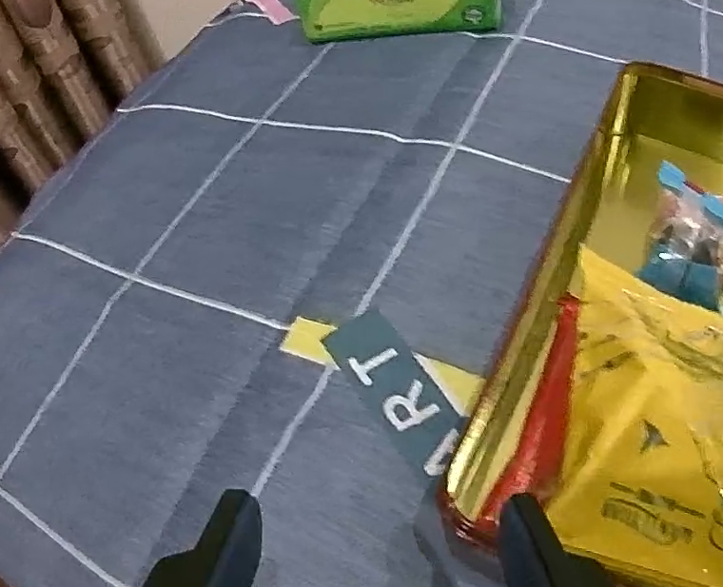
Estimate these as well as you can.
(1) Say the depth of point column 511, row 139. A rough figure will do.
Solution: 293 mm
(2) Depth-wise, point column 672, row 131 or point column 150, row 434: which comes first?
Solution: point column 150, row 434
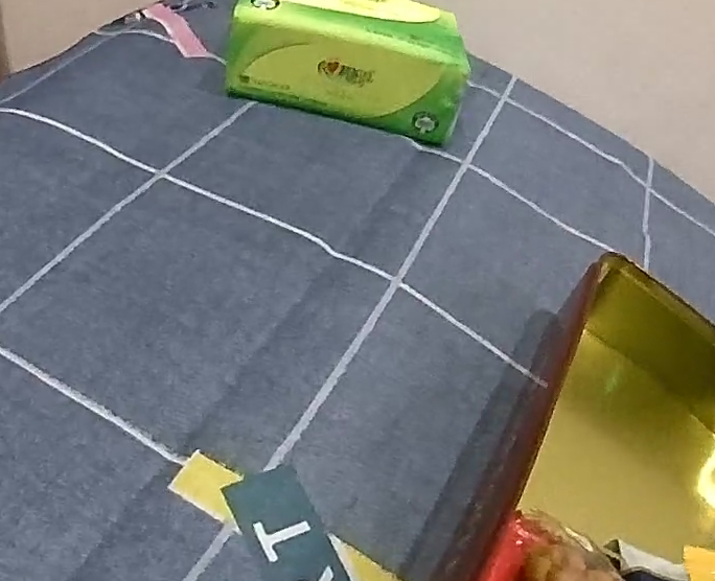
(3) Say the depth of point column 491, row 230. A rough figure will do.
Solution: 342 mm
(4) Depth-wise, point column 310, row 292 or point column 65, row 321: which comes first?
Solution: point column 65, row 321
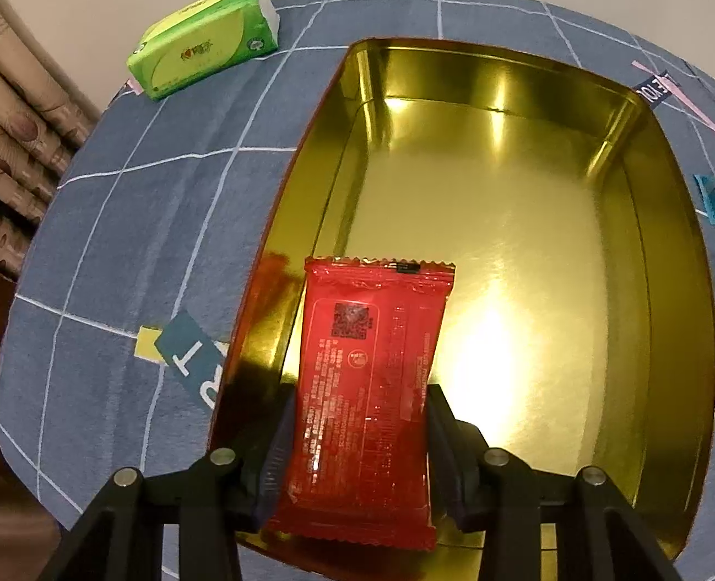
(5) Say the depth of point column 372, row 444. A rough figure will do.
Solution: 111 mm
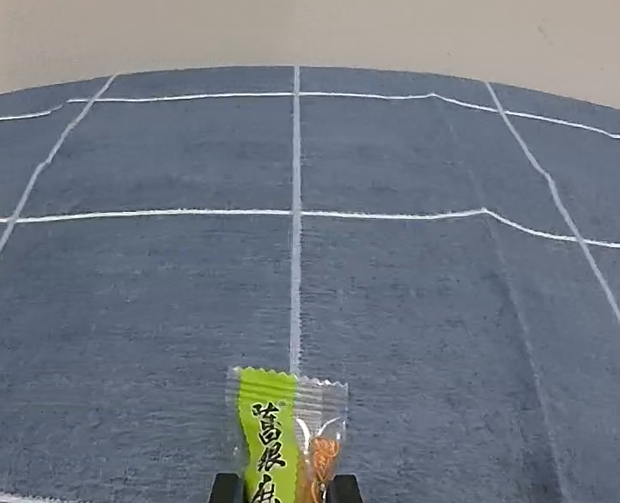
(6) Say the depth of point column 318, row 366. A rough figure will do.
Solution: 154 mm
